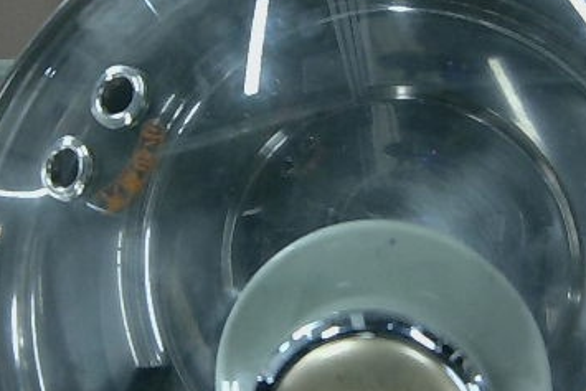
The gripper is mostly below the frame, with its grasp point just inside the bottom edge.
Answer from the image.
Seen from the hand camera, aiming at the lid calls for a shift up.
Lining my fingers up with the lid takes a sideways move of 0.054 metres right.
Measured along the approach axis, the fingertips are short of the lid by 0.116 metres.
